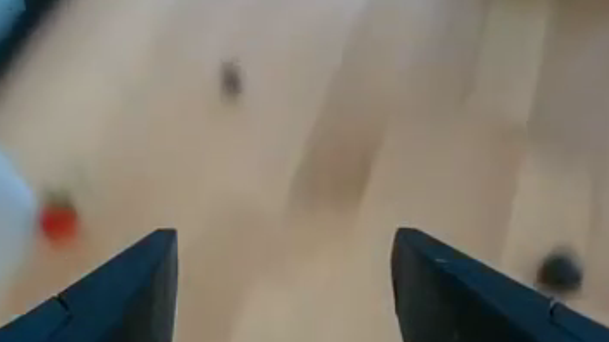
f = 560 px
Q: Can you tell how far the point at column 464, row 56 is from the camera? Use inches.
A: about 17.8 in
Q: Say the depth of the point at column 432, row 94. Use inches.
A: about 17.1 in
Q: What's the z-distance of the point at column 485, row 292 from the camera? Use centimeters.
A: about 8.4 cm
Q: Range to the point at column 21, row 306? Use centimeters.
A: about 34.1 cm
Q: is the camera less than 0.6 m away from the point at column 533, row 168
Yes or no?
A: yes
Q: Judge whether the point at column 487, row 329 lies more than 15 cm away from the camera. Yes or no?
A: no
